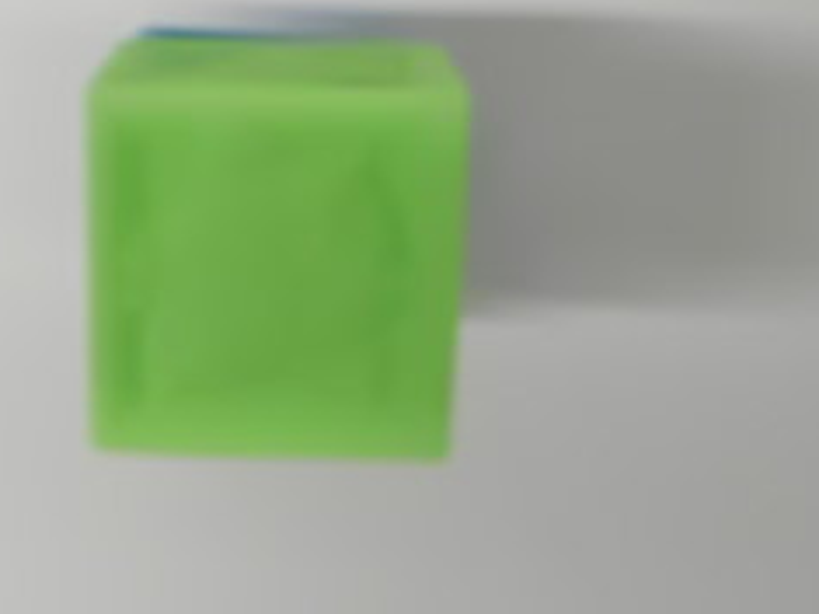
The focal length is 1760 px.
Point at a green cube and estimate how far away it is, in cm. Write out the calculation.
Location: (273, 172)
Opposite edges: (92, 245), (461, 245)
Span in pixels = 461 − 92 = 369 px
Real span ≈ 5.2 cm
Depth = focal length × real span ÷ span in pixels = 1760 × 5.2 ÷ 369 = 24.8 cm
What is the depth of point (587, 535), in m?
0.372
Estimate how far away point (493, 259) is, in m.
0.356
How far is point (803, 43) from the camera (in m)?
0.344
